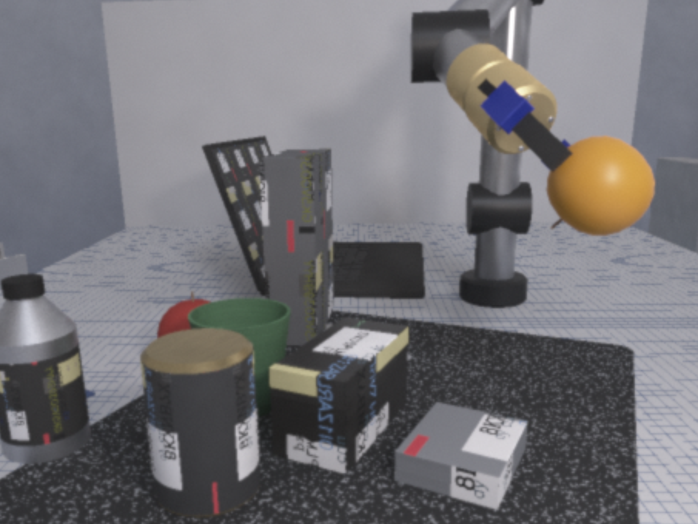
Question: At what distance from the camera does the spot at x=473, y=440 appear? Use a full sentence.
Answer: By my estimate, the spot at x=473, y=440 is 45.0 centimetres from the camera.

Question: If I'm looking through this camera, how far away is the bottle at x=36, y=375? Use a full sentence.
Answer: Seen from the camera, the bottle at x=36, y=375 lies at a depth of 44.8 centimetres.

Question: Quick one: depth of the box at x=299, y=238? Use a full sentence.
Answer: The distance between the lens and the box at x=299, y=238 is 67.9 centimetres.

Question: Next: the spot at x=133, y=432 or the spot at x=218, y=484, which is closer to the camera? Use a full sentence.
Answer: Of the spot at x=218, y=484 and the spot at x=133, y=432, the one nearer the lens is the spot at x=218, y=484.

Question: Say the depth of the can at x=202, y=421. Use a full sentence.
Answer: In this image, the depth of the can at x=202, y=421 is roughly 37.8 centimetres.

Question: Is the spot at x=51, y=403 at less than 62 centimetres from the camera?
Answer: yes

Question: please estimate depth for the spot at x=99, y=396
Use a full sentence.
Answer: The range from the camera to the spot at x=99, y=396 is 57.7 centimetres.

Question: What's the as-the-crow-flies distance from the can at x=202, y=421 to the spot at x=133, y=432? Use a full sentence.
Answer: Taking depth into account, the can at x=202, y=421 and the spot at x=133, y=432 are 16.6 centimetres apart.

